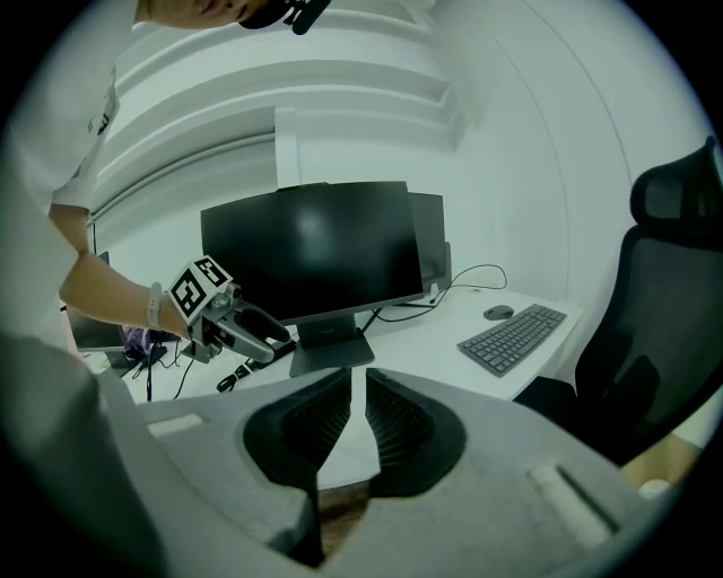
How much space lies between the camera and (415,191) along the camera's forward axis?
2.641ft

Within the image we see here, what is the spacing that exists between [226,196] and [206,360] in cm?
94.0

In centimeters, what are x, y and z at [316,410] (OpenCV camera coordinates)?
(-1.8, 5.6, 6.4)

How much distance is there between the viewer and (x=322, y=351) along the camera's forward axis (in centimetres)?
44.7

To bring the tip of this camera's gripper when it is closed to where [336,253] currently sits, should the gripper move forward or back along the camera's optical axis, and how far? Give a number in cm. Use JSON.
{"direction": "forward", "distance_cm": 28.1}

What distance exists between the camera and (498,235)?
0.774 m

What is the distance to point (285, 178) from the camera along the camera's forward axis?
62.4 centimetres

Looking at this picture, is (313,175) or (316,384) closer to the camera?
(316,384)

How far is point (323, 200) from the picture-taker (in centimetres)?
37.4

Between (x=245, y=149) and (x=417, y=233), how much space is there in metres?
1.061

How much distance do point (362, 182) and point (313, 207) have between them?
0.138m

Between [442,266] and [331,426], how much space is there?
31.33 inches

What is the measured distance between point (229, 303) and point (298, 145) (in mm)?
796

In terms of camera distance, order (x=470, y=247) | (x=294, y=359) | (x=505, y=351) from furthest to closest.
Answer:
1. (x=470, y=247)
2. (x=294, y=359)
3. (x=505, y=351)

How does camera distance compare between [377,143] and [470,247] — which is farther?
[470,247]

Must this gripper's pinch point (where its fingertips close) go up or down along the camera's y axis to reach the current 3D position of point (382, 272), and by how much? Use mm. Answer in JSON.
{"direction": "up", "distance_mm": 81}

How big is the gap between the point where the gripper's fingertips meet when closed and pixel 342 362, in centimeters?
32.0

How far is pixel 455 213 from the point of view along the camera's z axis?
0.876 meters

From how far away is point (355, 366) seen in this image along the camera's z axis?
385 mm

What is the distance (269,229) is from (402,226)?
323 mm

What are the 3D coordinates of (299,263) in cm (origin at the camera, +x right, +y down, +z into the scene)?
(-13.2, -4.6, 37.3)

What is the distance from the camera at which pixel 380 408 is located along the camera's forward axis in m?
0.085

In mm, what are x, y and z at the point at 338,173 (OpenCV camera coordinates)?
(-92, -516, 709)

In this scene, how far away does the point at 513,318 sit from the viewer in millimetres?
412

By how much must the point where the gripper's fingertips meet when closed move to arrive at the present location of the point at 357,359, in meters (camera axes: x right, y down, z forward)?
(0.006, 0.134, 0.294)

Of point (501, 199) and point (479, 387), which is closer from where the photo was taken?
point (479, 387)

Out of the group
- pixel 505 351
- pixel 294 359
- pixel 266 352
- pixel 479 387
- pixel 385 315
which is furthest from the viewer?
pixel 385 315
